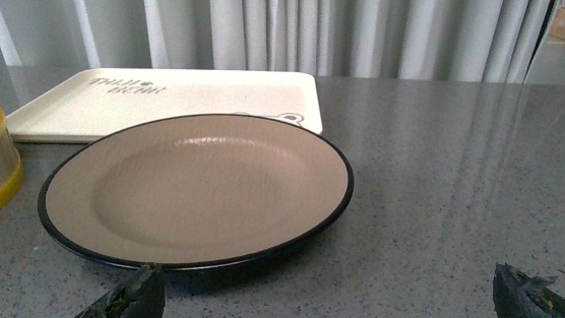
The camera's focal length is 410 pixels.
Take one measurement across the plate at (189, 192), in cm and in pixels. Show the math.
Physical size: about 21.5 cm
Opposite edges: (39, 204), (353, 179)
Size in the image = sqrt((353 - 39)^2 + (204 - 179)^2) = 315 px
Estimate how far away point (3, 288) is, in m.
0.266
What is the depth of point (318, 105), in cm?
54.7
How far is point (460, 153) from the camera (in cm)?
45.9
